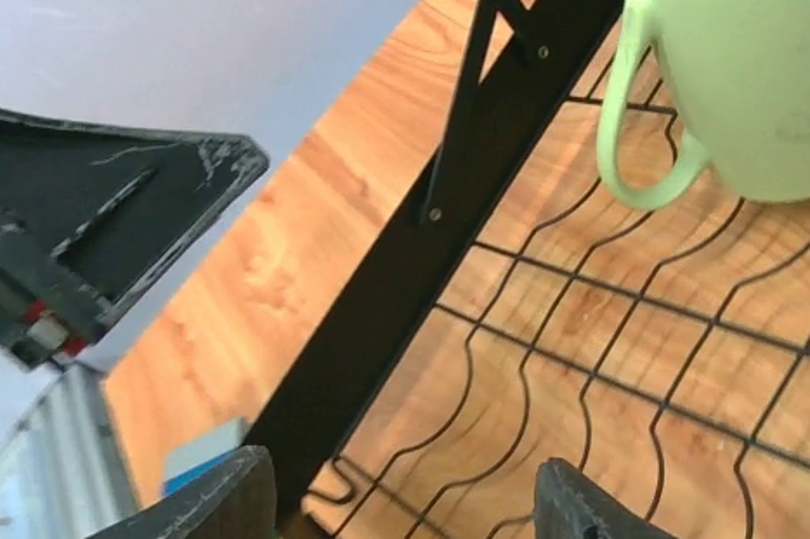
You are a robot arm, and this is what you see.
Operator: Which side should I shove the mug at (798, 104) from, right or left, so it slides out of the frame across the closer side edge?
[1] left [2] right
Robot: [1] left
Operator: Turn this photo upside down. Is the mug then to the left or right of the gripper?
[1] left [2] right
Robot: [1] left
